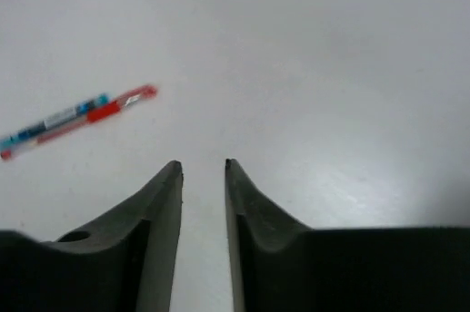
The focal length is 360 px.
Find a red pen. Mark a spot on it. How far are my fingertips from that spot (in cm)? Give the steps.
Where the fingertips would meet: pixel (203, 167), depth ≈ 14.9 cm
Red pen: pixel (146, 92), depth ≈ 32.8 cm
Ahead = object depth - fingertip depth = 32.8 - 14.9 = 17.9 cm
Right of the fingertips ≈ -5.8 cm
Down from the fingertips ≈ -4.6 cm
Straight-line distance = √(ahead² + right² + down²) = √(17.9² + (-5.8)² + (-4.6)²) = 19.4 cm
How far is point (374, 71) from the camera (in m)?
0.321
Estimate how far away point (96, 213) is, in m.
0.299
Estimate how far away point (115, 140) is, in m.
0.318
